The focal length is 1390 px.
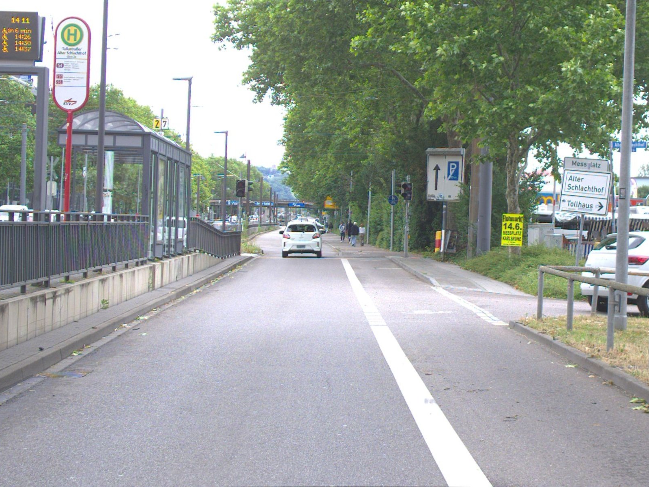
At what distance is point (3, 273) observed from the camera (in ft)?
48.0

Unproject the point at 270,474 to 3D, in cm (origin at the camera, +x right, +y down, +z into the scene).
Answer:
(-33, 139, 844)

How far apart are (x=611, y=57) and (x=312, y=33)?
66.3ft

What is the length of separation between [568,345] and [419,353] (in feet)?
5.80

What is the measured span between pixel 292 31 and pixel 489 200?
372 inches

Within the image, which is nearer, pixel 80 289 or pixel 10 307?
pixel 10 307

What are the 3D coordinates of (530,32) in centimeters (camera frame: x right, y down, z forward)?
(543, -552, 3654)

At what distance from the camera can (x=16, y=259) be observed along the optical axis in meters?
15.2

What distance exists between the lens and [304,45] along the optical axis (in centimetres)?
5268

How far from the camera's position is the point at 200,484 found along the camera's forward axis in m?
8.04

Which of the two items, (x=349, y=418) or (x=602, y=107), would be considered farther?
(x=602, y=107)

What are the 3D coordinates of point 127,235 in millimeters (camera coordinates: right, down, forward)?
(-3275, -122, 23117)

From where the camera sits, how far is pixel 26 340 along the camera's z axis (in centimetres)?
1519

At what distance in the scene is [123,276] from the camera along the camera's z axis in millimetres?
22050

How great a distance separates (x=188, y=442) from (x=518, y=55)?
32.4m

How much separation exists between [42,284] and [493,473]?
30.3 ft

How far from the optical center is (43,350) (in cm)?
1500

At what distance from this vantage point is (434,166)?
6306 centimetres

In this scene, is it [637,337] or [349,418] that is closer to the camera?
[349,418]

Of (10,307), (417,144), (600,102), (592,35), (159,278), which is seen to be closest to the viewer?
(10,307)

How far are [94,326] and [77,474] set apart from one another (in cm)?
1000

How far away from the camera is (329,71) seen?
2236 inches

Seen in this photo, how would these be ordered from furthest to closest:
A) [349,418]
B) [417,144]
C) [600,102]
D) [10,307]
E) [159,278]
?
[417,144] → [600,102] → [159,278] → [10,307] → [349,418]
